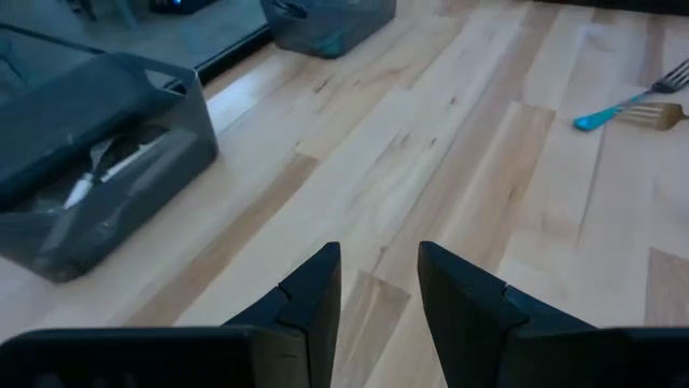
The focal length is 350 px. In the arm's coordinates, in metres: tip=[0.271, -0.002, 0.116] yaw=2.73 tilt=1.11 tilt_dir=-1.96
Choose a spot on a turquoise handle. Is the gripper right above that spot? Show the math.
Turquoise handle: pixel (587, 123)
Going straight down, the gripper lands at: (376, 380)
Gap right in the image ≈ 0.216 m
Gap up in the image ≈ 0.223 m
Image right, in the arm's axes = (cos(yaw), sin(yaw)) = (cos(2.73), sin(2.73)) = (-0.916, 0.400)
Image up, in the arm's axes = (-sin(yaw), cos(yaw)) = (-0.400, -0.916)
Move = gap right · image right + gap up · image up = 0.216 · (-0.916, 0.400) + 0.223 · (-0.400, -0.916) = (-0.287, -0.118) m
New position = tip + move = (0.271, -0.002) + (-0.287, -0.118) = (-0.016, -0.120) m
Distance to move = √((-0.287)² + (-0.118)²) = 0.310 m
Lined up (within 0.02 m)? 0.310 ≥ 0.02, so no
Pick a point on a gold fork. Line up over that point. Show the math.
Gold fork: pixel (657, 114)
Going straight down, the gripper lands at: (376, 380)
Gap right in the image ≈ 0.288 m
Gap up in the image ≈ 0.234 m
Image right, in the arm's axes = (cos(yaw), sin(yaw)) = (cos(2.73), sin(2.73)) = (-0.916, 0.400)
Image up, in the arm's axes = (-sin(yaw), cos(yaw)) = (-0.400, -0.916)
Move = gap right · image right + gap up · image up = 0.288 · (-0.916, 0.400) + 0.234 · (-0.400, -0.916) = (-0.357, -0.099) m
New position = tip + move = (0.271, -0.002) + (-0.357, -0.099) = (-0.086, -0.101) m
Distance to move = √((-0.357)² + (-0.099)²) = 0.370 m
Already lined up (within 0.02 m)? 0.370 ≥ 0.02, so no
